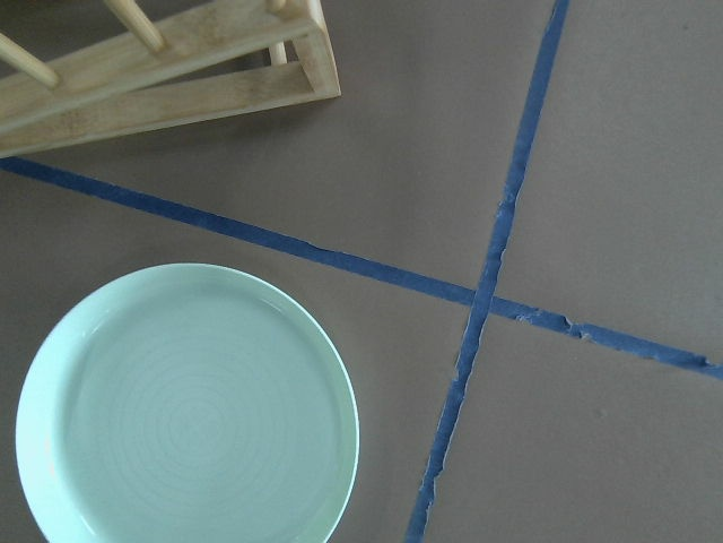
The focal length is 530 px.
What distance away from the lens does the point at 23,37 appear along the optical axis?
1.031 ft

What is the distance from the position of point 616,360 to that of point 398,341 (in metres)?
0.124

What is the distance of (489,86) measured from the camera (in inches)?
12.07

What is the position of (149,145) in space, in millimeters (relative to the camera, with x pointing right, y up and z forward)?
(-126, 76, 311)

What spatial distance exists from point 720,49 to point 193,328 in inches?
13.62

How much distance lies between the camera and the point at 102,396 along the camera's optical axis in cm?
30.3

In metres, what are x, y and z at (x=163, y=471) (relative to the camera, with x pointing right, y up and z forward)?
(-0.114, -0.113, 0.301)

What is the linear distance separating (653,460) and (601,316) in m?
0.086

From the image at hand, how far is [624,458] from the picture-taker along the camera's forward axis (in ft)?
0.968

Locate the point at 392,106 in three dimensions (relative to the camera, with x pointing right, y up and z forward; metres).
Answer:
(0.018, 0.098, 0.308)

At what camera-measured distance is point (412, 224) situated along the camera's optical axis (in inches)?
12.02

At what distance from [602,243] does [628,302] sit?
0.119 feet

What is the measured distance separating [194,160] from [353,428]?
0.179 meters

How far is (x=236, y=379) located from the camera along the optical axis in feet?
0.989

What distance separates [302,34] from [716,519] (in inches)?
13.18

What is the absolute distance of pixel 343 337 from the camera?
304 mm

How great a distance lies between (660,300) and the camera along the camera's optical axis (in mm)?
298

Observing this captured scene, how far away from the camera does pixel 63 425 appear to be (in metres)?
0.301
